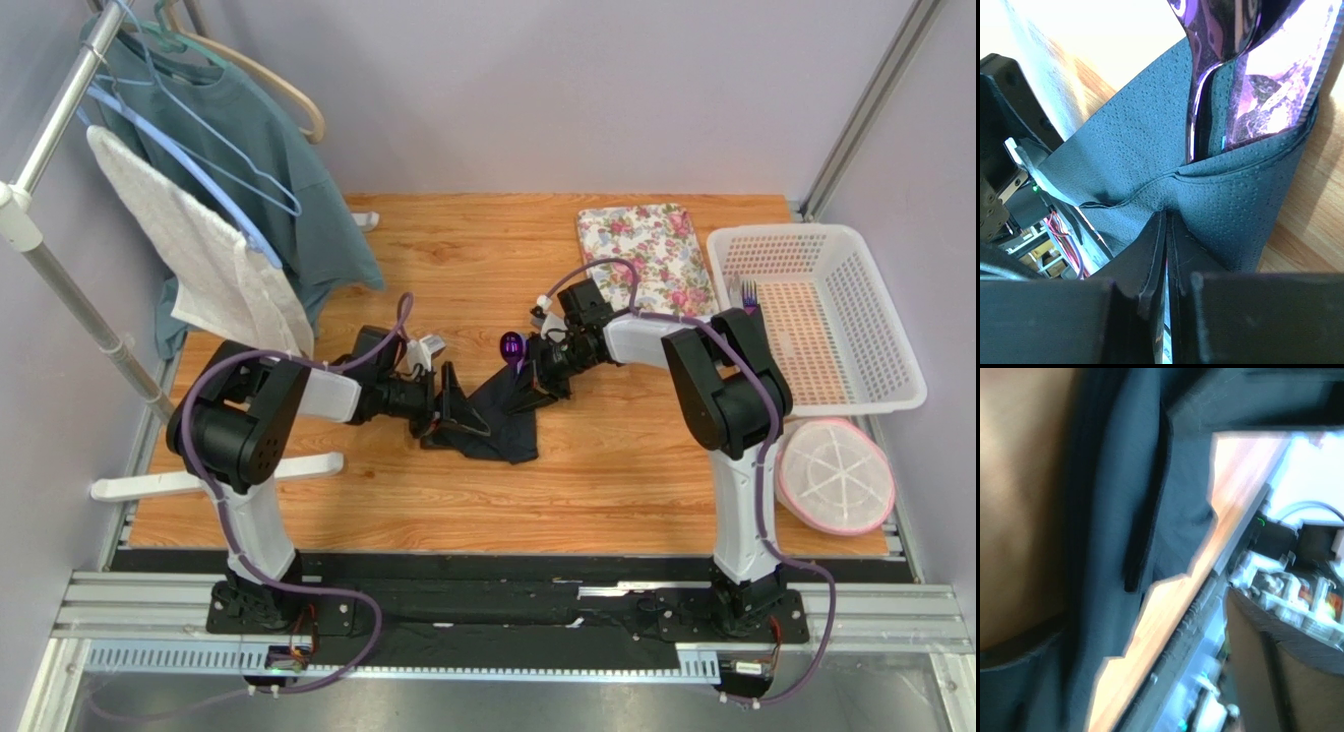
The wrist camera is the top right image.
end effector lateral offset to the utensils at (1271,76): 0.8 in right.
